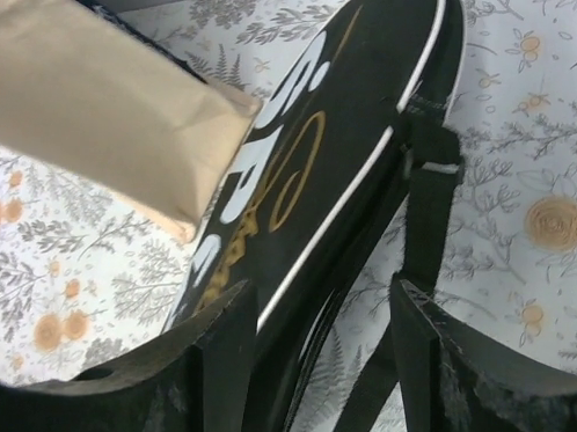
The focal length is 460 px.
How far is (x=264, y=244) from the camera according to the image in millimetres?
225

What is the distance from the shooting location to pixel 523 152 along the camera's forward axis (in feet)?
1.049

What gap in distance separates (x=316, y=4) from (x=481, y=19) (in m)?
0.151

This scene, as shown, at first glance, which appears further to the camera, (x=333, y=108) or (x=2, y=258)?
(x=2, y=258)

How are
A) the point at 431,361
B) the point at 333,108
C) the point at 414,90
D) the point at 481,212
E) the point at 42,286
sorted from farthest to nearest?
the point at 42,286
the point at 481,212
the point at 333,108
the point at 414,90
the point at 431,361

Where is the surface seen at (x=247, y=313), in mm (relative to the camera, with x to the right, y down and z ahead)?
(-12, 29, 133)

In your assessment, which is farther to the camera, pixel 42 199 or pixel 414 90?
pixel 42 199

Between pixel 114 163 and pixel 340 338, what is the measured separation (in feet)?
0.697

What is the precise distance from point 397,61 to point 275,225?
0.096m

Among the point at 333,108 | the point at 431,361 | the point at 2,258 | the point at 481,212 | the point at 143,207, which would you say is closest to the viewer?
the point at 431,361

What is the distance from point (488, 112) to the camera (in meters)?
0.337

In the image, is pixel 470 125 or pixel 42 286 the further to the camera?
pixel 42 286

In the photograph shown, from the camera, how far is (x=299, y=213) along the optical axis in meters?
0.209

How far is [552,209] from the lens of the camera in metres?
0.303

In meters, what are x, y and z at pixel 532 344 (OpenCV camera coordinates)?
(0.166, 0.088, 0.292)

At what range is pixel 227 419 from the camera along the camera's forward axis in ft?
0.353

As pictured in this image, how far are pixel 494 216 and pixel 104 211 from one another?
0.383m

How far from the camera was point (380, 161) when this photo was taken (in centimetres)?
18.0

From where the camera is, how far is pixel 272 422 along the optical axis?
0.200 meters

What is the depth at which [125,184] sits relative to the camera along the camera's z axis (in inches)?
13.57

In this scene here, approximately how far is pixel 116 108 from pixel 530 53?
0.309m

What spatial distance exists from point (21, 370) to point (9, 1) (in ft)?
1.301

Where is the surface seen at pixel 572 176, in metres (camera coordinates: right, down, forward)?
(0.199, -0.028, 0.302)
